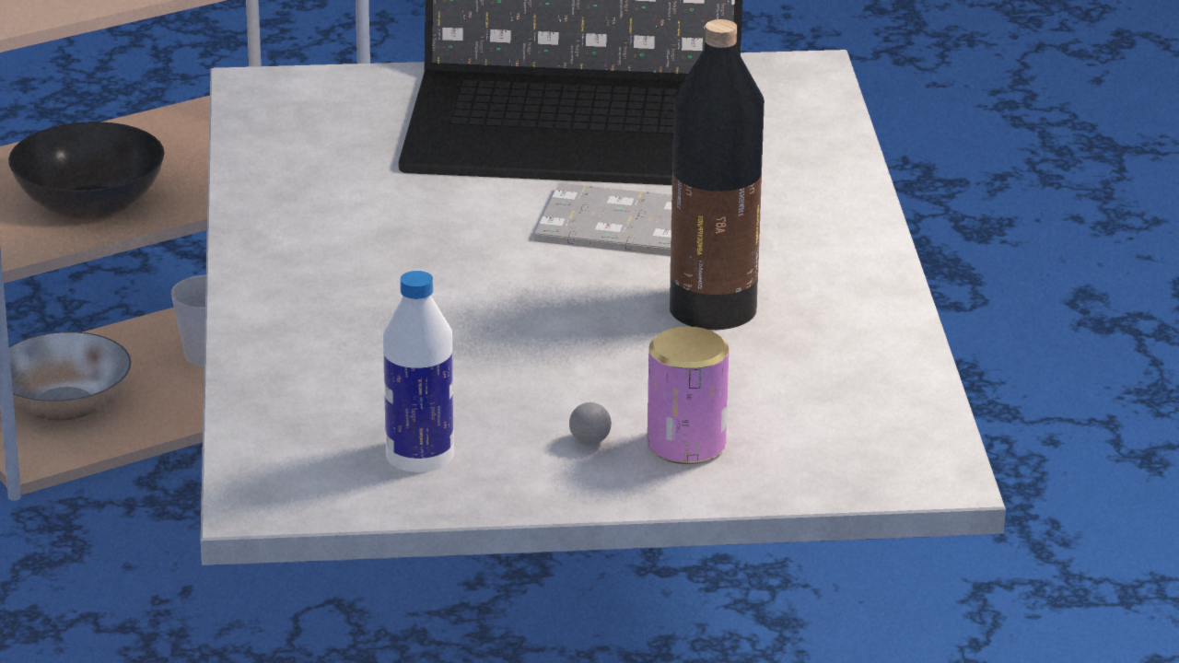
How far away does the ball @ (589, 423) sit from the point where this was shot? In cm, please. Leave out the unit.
329
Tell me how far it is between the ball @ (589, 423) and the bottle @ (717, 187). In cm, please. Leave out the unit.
29
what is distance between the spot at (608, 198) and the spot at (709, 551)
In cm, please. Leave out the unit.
72
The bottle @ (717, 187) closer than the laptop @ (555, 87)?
yes
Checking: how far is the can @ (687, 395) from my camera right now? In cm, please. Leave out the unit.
324
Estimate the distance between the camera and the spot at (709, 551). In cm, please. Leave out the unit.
431
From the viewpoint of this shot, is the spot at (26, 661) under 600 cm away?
yes
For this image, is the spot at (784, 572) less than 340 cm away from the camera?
no
